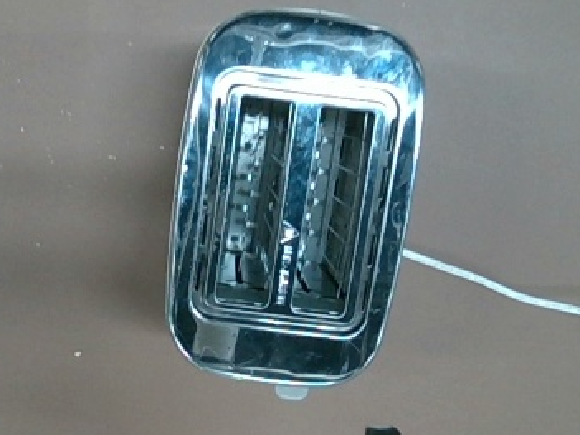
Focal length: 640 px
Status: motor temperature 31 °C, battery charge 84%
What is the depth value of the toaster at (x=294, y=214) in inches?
16.5 in.
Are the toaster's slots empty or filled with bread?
Empty
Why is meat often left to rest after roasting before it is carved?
Resting helps the meat hold on to its juices when it is cut.
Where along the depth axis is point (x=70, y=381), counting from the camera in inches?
23.9 in.
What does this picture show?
A shiny metal two-slot toaster seen from above on a plain brownish surface, with a pale cord running off to the right.
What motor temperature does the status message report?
The motor temperature is reported as 31 °C.
